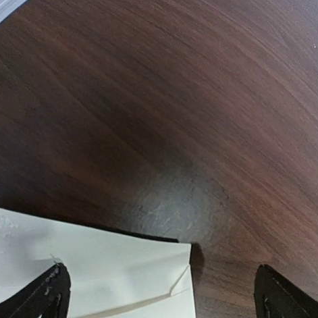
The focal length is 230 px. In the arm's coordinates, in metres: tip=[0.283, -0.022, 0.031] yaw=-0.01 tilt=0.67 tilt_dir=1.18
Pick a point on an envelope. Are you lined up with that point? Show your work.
Envelope: at (107, 277)
Where the gripper would land if lowered straight down: (150, 267)
Offset right in the picture ~ -0.024 m
Offset up in the picture ~ -0.005 m
Picture right, in the arm's axes = (cos(yaw), sin(yaw)) = (cos(-0.01), sin(-0.01)) = (1.000, -0.010)
Picture up, in the arm's axes = (-sin(yaw), cos(yaw)) = (0.010, 1.000)
Move = offset right * picture right + offset up * picture up = -0.024 * (1.000, -0.010) + (-0.005) * (0.010, 1.000) = (-0.024, -0.005) m
Goal = tip + move = (0.283, -0.022) + (-0.024, -0.005) = (0.259, -0.027) m
Length of the move = sqrt((-0.024)**2 + (-0.005)**2) = 0.025 m
Lined up (within 0.02 m)? 0.025 >= 0.02, so no
